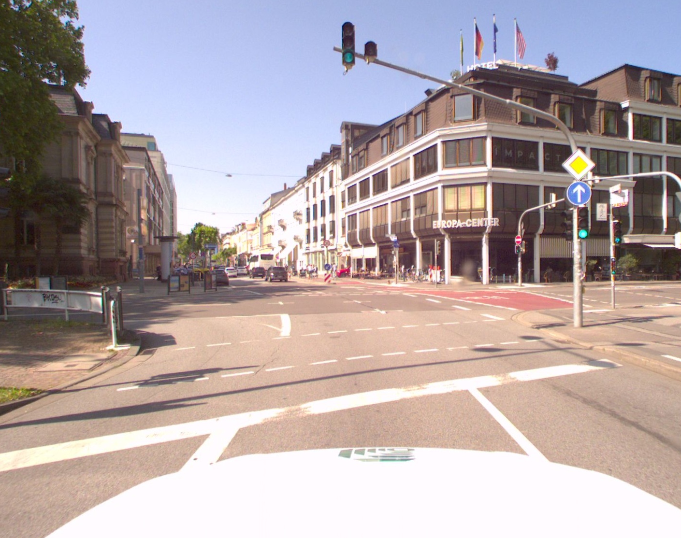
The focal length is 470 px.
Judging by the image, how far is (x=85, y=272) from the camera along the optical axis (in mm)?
36189

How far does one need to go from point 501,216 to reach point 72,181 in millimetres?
30586

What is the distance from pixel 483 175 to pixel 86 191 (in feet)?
98.3

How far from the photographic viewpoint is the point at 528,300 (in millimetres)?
19396

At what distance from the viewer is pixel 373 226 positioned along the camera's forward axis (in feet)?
157

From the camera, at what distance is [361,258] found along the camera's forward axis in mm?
60526

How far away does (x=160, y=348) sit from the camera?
395 inches

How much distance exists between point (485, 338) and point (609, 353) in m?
2.53

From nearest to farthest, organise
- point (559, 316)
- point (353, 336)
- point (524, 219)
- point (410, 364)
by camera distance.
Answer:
point (410, 364)
point (353, 336)
point (559, 316)
point (524, 219)

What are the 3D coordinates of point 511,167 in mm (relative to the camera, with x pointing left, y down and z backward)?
(-12584, -7311, -33506)

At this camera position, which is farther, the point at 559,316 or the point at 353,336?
the point at 559,316

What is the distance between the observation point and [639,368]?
22.6 ft

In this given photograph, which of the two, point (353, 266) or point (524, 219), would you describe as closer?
point (524, 219)

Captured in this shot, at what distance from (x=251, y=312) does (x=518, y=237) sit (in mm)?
22863

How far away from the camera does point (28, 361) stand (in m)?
8.59

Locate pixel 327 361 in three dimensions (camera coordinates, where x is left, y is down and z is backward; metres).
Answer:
(0.18, 1.53, -7.92)

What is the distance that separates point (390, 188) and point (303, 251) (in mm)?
38056

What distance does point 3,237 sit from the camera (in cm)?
3345

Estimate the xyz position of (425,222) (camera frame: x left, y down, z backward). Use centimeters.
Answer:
(-685, -365, -3692)

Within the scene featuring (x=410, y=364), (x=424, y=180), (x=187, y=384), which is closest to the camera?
(x=187, y=384)

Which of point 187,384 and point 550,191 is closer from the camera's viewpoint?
point 187,384

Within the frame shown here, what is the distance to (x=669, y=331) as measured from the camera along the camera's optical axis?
10182 mm

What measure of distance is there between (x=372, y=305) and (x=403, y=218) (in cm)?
2496
